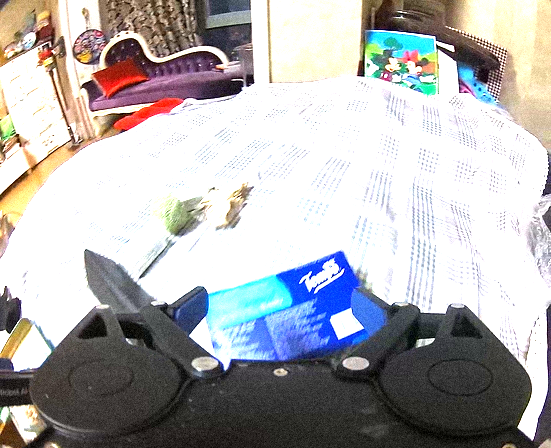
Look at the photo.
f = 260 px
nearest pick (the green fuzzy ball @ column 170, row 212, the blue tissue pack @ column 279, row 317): The blue tissue pack
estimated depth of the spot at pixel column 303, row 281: 9 inches
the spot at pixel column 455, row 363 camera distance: 2 inches
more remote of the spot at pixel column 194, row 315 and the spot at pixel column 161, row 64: The spot at pixel column 161, row 64
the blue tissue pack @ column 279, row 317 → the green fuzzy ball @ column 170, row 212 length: 9 inches
